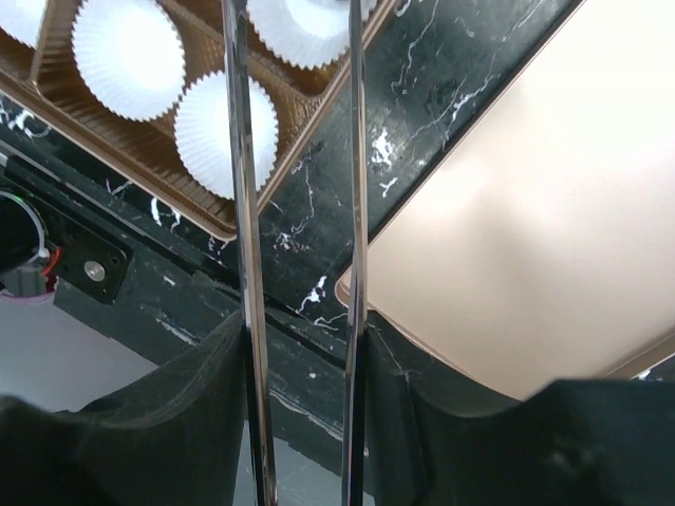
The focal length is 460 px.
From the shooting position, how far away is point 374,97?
11.14 inches

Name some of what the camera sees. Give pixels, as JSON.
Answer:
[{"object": "tweezers", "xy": [243, 211]}]

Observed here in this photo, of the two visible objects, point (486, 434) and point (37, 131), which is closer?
point (486, 434)

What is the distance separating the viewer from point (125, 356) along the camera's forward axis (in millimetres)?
444

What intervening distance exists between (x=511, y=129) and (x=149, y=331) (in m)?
0.345

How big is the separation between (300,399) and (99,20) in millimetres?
333

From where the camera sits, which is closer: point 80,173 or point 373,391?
point 373,391

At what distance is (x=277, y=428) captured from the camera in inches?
17.41

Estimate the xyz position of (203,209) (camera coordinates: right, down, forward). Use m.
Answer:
(-0.086, -0.028, 0.288)

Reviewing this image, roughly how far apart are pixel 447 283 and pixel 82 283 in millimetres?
317

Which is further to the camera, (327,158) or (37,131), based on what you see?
(37,131)

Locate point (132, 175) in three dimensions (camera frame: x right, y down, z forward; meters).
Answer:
(-0.128, -0.048, 0.278)

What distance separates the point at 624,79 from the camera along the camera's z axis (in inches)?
9.99

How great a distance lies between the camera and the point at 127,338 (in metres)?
0.429

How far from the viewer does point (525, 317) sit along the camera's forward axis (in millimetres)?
332

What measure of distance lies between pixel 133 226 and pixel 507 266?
11.45 inches

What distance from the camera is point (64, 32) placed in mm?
264

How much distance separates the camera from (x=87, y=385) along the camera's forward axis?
47.8cm
